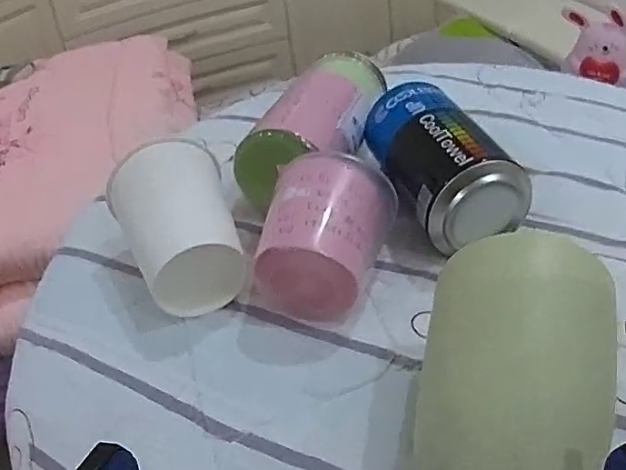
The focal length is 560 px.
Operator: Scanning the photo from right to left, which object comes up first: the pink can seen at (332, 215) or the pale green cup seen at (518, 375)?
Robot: the pale green cup
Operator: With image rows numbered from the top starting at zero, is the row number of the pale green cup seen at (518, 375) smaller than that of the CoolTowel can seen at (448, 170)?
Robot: no
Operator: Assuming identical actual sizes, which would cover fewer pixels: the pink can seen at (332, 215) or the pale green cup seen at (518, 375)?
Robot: the pink can
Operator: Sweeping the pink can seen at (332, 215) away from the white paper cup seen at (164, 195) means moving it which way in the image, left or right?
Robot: right
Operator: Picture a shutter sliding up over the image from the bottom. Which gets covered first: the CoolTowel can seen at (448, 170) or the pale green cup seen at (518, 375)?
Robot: the pale green cup
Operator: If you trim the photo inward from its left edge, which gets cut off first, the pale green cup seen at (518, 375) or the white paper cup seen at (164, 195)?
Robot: the white paper cup
